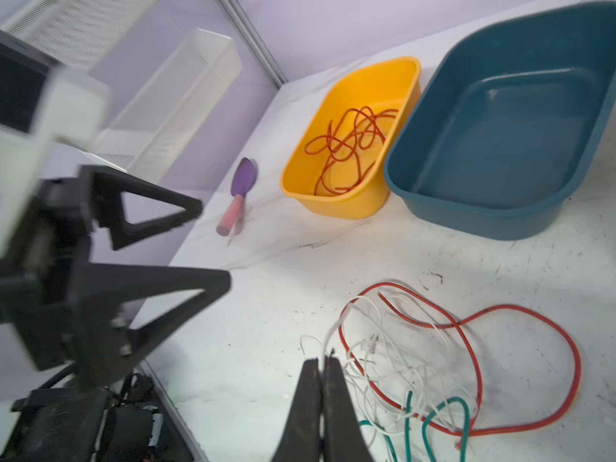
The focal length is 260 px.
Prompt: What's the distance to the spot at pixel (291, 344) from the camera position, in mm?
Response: 320 millimeters

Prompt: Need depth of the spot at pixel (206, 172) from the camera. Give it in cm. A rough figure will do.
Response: 69 centimeters

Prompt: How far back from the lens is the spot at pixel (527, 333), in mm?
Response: 201 millimeters

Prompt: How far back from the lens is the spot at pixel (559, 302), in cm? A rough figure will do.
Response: 20 centimeters

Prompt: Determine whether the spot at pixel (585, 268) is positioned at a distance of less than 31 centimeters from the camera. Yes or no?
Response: Yes

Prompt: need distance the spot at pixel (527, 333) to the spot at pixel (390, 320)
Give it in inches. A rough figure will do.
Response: 4 inches

